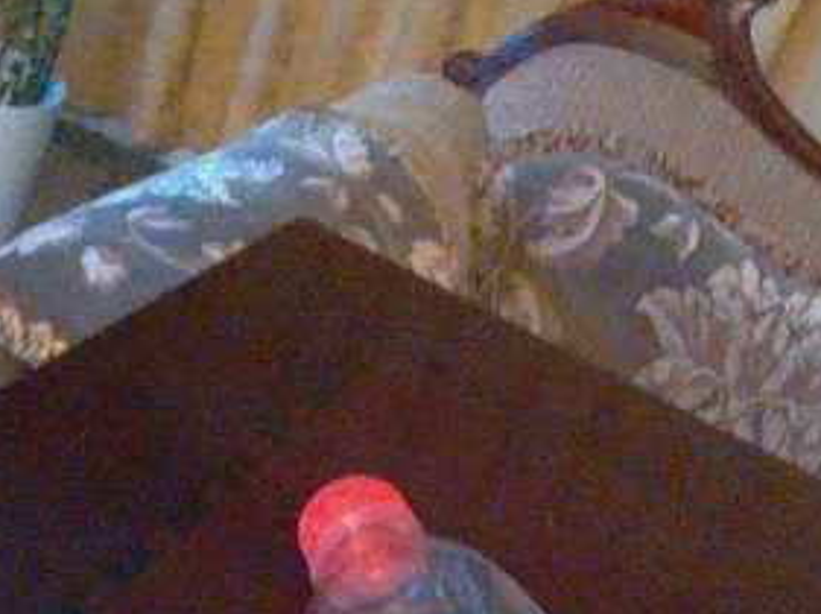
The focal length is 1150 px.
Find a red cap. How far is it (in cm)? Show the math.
Location: (357, 530)
Edge pixels: (307, 562), (411, 510)
Size in the image = √((411 − 307)² + (562 − 510)²) = 116 px
Physical size ≈ 3.1 cm
Depth = focal length × physical size ÷ size in the image = 1150 × 3.1 ÷ 116 = 30.7 cm
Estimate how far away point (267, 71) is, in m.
2.266
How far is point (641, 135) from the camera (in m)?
1.475
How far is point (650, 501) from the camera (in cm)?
43.9
